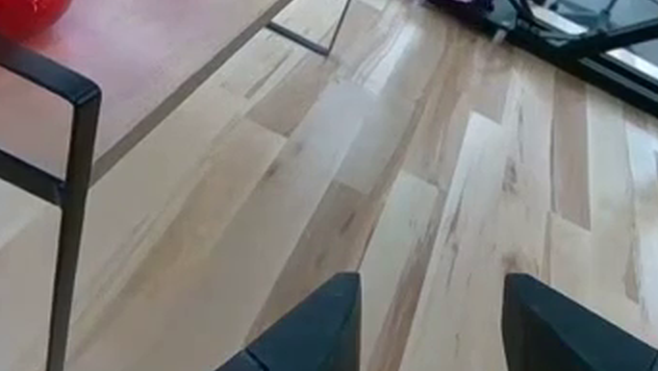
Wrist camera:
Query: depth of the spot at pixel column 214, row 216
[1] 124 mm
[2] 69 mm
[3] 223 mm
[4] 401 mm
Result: [4]
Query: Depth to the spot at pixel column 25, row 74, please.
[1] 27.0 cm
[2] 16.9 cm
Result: [2]
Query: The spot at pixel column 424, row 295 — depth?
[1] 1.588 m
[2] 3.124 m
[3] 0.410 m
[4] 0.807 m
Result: [3]
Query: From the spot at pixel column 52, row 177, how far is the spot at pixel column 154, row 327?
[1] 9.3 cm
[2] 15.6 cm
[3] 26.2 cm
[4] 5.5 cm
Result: [2]
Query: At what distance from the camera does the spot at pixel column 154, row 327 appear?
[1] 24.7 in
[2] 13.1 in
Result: [2]
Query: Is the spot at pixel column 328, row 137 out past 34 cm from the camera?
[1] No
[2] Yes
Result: [2]
